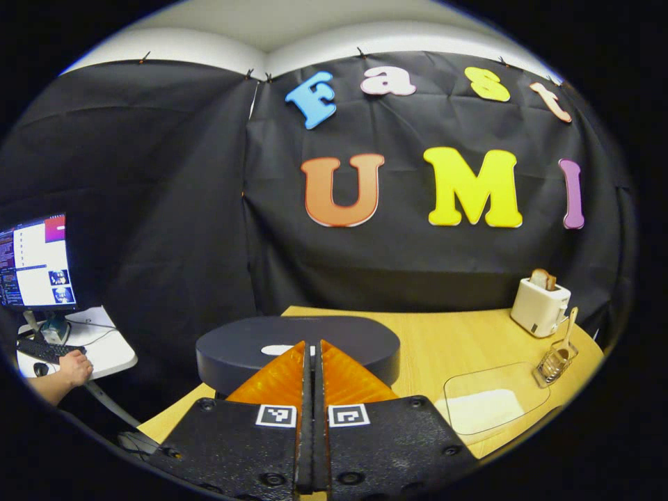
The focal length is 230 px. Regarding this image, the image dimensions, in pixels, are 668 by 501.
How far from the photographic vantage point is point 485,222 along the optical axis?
0.578m

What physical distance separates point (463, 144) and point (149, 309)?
1301mm

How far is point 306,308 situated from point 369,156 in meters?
0.679

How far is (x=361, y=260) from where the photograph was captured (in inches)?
28.87

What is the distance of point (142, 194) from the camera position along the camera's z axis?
21.57 inches

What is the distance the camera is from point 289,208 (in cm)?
79.3

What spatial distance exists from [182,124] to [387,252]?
0.976 meters

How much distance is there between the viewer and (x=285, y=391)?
3.19 inches

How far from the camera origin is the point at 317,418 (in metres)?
0.062

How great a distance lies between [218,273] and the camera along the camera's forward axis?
2.639 feet

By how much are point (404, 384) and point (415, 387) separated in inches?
0.99

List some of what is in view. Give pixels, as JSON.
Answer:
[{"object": "dark round rice cooker lid", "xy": [360, 344]}]

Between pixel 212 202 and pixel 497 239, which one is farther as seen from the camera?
pixel 212 202

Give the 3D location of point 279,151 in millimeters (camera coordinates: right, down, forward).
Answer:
(-216, -464, 802)

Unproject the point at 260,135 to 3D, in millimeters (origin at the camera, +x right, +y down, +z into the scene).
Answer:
(-314, -584, 818)

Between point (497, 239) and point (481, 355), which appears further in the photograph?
point (497, 239)

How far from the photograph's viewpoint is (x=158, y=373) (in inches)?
22.83
